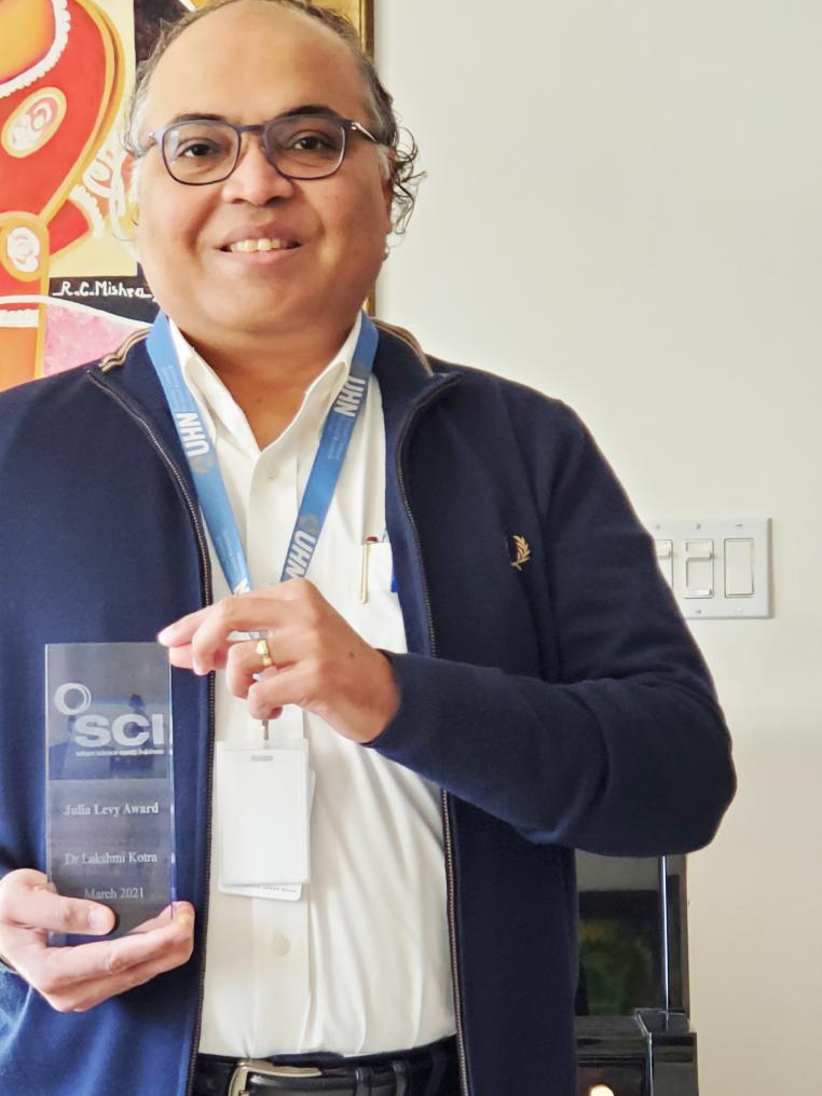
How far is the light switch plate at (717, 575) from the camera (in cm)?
246.9
